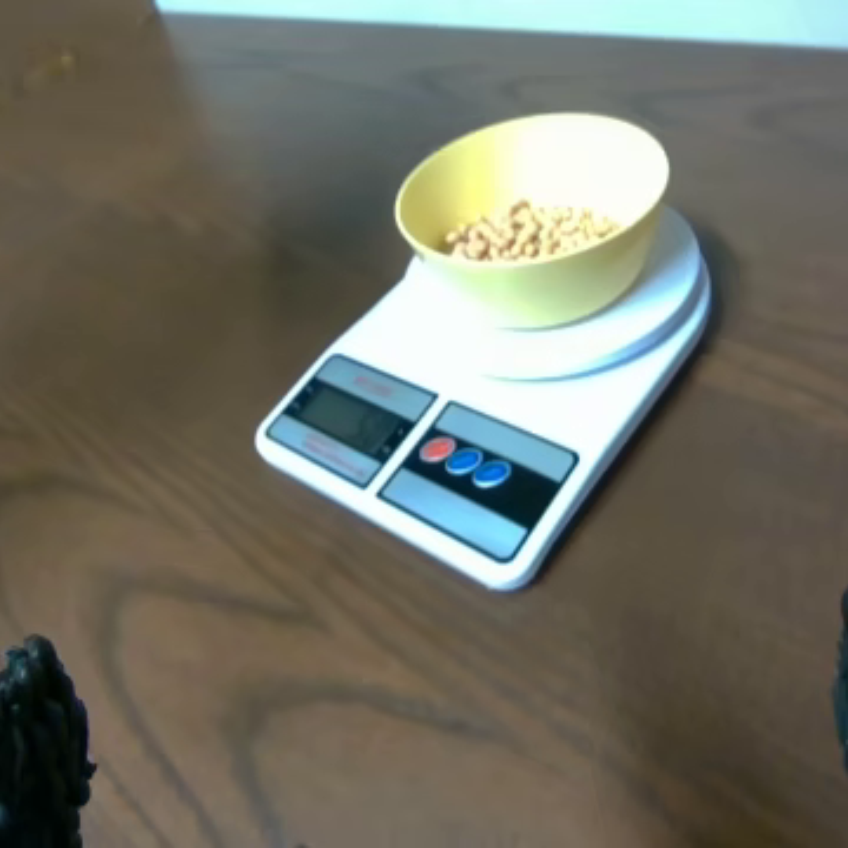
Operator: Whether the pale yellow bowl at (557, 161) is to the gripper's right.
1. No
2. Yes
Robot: 2. Yes
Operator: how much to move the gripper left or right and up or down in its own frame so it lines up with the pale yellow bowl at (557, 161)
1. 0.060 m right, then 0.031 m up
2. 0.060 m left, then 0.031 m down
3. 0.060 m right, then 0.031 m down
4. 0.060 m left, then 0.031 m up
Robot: 1. 0.060 m right, then 0.031 m up
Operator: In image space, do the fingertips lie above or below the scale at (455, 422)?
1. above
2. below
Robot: 2. below
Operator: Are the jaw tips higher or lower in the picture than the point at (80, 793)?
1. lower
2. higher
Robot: 2. higher
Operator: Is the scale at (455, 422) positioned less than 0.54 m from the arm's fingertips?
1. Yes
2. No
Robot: 1. Yes
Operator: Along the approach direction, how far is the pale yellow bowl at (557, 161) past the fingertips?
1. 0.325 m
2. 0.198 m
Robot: 1. 0.325 m
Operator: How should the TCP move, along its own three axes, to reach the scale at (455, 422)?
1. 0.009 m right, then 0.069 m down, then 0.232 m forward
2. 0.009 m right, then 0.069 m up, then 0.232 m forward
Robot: 1. 0.009 m right, then 0.069 m down, then 0.232 m forward
